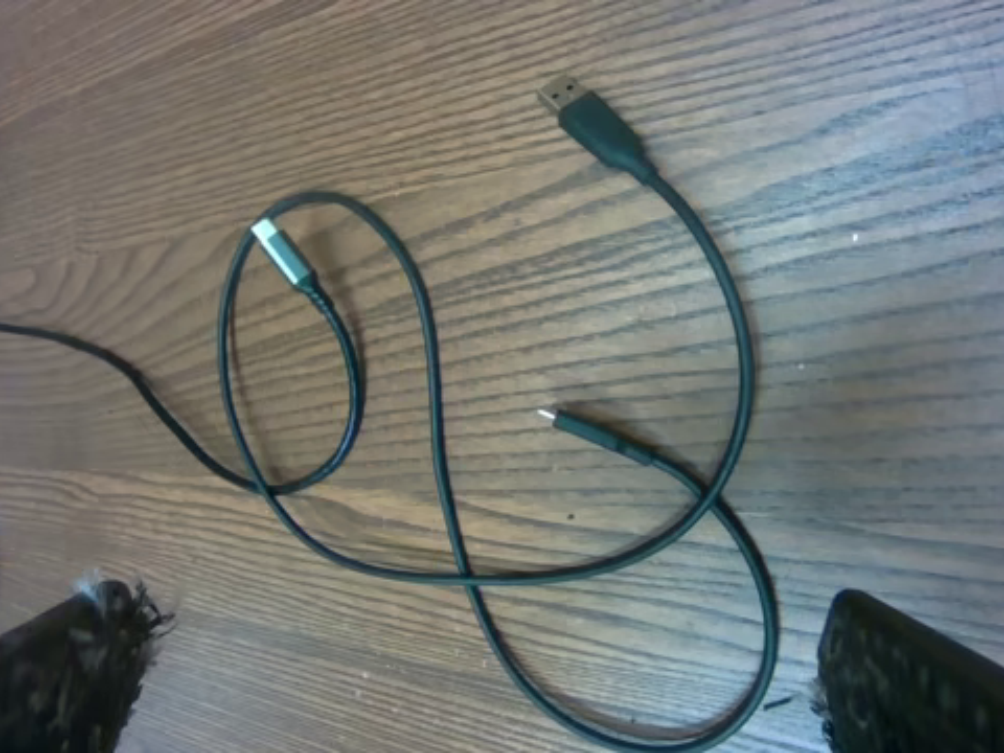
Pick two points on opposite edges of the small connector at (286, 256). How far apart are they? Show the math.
Real size ≈ 3.9 cm
Opposite edges: (259, 220), (310, 289)
Apparent size = √((310 - 259)² + (289 - 220)²) = 86 px
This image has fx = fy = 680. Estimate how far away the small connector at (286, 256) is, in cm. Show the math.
Distance = focal length × real size / apparent size = 680 × 3.9 / 86 = 30.8 cm
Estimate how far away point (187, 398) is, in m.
0.344
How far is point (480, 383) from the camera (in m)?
0.258
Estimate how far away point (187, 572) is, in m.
0.357
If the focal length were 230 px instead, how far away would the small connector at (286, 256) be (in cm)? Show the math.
Distance = focal length × real size / apparent size = 230 × 3.9 / 86 = 10.4 cm
